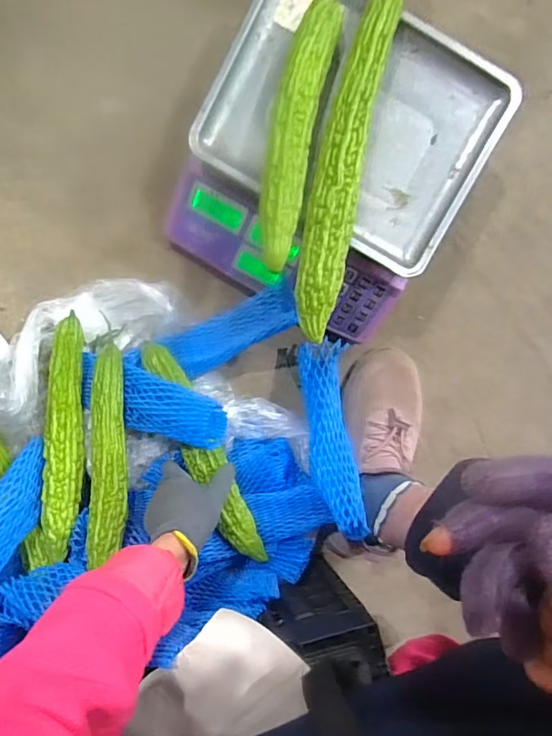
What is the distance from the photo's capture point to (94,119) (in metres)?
0.654

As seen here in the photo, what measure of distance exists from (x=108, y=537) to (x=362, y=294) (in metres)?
0.396

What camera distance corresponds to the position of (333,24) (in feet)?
1.837

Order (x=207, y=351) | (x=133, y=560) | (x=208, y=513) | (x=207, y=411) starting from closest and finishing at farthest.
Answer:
(x=133, y=560) < (x=208, y=513) < (x=207, y=411) < (x=207, y=351)

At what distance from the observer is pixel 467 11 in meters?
0.715

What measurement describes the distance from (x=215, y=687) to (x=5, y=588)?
248 mm

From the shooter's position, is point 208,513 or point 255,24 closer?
point 208,513

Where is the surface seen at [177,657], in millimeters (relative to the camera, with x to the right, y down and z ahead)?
(-88, 260, 387)

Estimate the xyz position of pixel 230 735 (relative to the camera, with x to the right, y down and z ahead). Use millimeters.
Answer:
(-43, 354, 407)

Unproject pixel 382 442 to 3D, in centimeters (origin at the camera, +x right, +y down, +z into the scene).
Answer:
(11.6, 9.6, 59.1)

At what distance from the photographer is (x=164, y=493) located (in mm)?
502

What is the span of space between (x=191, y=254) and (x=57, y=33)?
0.994ft

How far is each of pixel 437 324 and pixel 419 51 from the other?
27.1 centimetres

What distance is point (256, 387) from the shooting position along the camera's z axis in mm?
650

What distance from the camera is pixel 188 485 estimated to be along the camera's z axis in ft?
1.624

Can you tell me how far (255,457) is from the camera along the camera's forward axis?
1.934 ft

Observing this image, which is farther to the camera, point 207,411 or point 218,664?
point 207,411

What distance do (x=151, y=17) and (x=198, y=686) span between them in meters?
0.730

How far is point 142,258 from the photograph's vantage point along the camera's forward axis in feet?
2.118

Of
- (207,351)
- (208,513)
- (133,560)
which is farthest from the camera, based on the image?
(207,351)

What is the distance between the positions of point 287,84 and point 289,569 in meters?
0.488

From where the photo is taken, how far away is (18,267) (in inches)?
24.26
